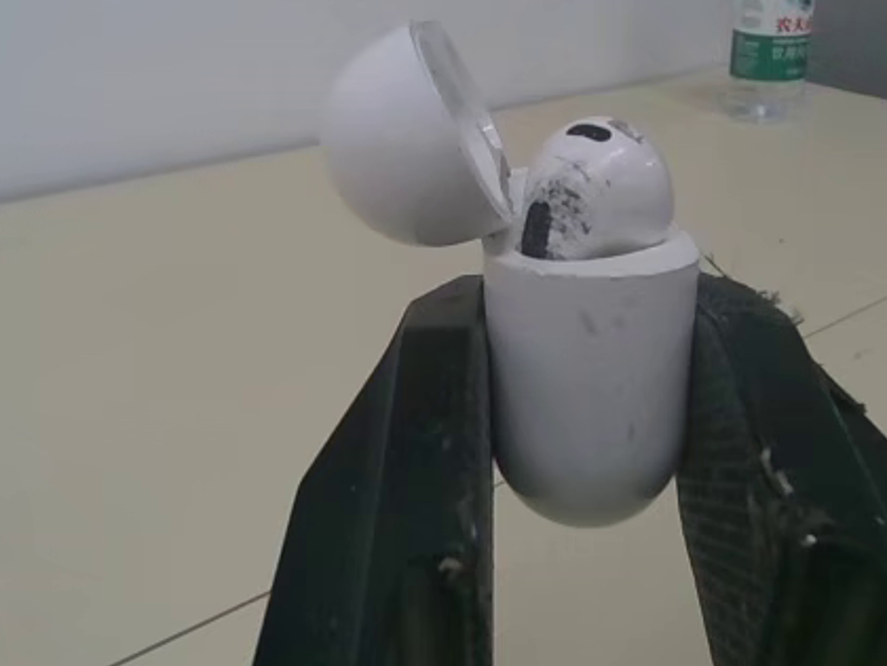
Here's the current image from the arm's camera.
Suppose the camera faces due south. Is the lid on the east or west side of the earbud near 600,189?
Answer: East.
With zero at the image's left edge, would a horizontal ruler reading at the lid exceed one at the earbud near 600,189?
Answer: No.
